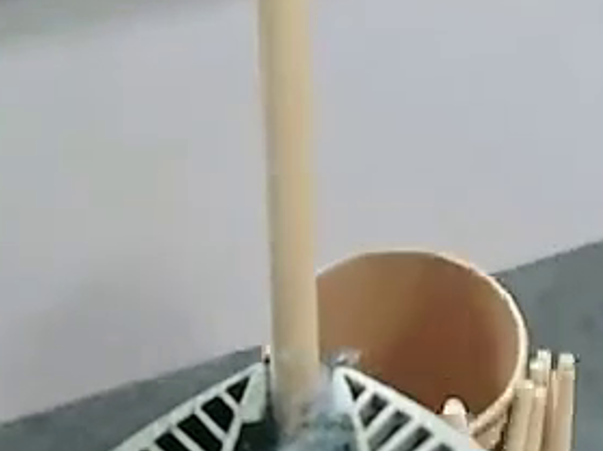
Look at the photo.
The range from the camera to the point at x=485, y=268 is 56.2 cm.
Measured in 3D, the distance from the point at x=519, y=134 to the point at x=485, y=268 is 8.6 cm.
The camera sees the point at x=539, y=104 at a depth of 51.4 cm.
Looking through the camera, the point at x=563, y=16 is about 48.9 cm away.
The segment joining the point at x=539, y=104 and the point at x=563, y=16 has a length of 4.8 cm.
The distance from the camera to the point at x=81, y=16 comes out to 41.9 cm.
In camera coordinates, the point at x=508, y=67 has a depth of 49.6 cm.
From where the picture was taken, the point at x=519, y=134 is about 52.0 cm away.
